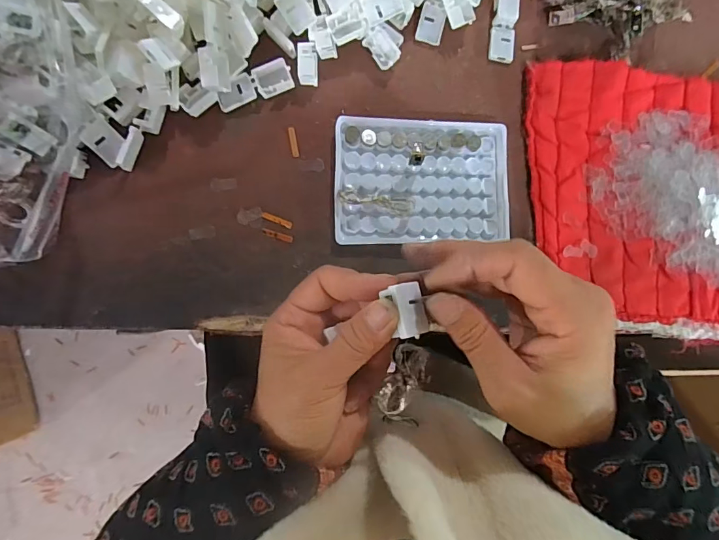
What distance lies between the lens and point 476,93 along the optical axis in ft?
1.11

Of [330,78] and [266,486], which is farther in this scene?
[330,78]

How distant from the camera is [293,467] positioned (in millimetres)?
227

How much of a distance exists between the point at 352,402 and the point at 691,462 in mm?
178

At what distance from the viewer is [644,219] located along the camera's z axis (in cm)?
33.6

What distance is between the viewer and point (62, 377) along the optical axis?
963 mm

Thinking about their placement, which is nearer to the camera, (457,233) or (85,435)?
(457,233)

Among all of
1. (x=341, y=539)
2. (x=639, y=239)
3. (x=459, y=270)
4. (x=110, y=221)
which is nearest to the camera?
(x=459, y=270)

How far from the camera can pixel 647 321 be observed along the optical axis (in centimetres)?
33.0

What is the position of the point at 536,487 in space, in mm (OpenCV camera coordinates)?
(92, 112, 220)

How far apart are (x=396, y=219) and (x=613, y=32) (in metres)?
0.25

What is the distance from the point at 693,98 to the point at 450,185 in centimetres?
22.2

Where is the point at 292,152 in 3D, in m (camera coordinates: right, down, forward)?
(-0.049, -0.086, 0.323)

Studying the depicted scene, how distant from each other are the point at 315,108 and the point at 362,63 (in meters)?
0.05

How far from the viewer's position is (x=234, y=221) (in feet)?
1.03

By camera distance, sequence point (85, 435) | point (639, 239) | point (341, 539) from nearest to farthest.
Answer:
point (341, 539) → point (639, 239) → point (85, 435)

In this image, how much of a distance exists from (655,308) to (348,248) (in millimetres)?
247

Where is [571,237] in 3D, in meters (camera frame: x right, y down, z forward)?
(0.163, -0.025, 0.326)

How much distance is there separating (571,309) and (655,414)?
82mm

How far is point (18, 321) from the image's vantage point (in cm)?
29.5

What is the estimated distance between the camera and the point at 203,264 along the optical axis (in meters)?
0.31

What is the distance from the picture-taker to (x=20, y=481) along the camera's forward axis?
37.45 inches
